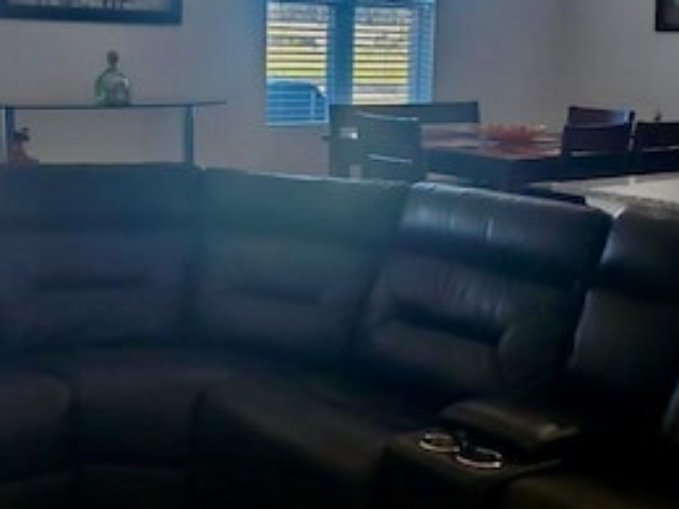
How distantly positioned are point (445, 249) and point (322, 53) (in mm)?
3805

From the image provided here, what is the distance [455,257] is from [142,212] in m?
1.07

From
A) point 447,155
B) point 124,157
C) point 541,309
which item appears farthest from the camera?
point 124,157

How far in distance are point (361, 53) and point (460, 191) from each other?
387 centimetres

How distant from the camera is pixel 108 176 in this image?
375cm

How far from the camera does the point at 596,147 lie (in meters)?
5.05

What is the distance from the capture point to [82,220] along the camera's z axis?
3.68m

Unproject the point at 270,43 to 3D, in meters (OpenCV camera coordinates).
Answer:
(-0.38, -1.16, 6.64)

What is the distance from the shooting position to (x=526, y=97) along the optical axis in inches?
307

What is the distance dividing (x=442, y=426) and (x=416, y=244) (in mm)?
717

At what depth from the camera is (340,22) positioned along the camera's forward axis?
22.7 feet

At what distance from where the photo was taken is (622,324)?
282 centimetres

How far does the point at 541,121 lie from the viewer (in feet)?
25.7

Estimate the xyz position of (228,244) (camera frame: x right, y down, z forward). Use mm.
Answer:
(-338, -33, 3721)

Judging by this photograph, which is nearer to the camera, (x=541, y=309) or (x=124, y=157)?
(x=541, y=309)

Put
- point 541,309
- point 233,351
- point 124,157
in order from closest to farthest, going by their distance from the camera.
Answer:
point 541,309 → point 233,351 → point 124,157

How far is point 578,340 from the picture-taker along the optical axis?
290 cm

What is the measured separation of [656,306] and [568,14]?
5.38m

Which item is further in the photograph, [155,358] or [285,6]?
[285,6]

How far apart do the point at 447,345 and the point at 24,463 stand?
111 cm

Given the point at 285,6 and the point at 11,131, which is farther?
the point at 285,6

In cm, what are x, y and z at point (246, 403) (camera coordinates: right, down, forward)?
(-23, 38, 309)

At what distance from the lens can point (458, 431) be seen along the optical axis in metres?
2.71
